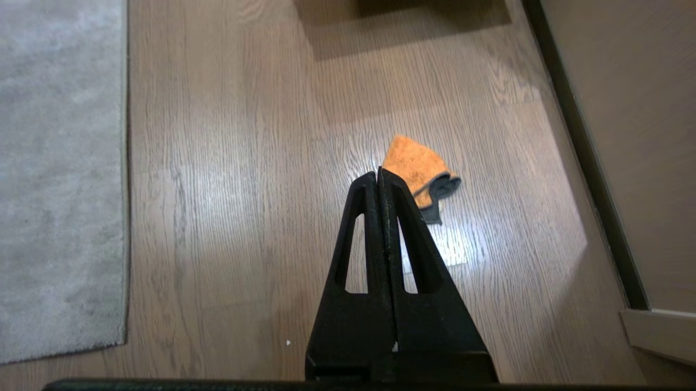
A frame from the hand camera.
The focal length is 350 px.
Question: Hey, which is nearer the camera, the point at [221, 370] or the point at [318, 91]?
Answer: The point at [221, 370]

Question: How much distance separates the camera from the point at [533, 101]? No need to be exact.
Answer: 0.72 m

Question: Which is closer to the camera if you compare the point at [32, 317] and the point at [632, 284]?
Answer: The point at [632, 284]

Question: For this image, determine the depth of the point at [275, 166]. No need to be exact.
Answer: 0.72 m

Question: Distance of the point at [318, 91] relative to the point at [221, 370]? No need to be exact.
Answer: 0.58 m

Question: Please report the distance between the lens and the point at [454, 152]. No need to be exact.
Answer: 0.69 m

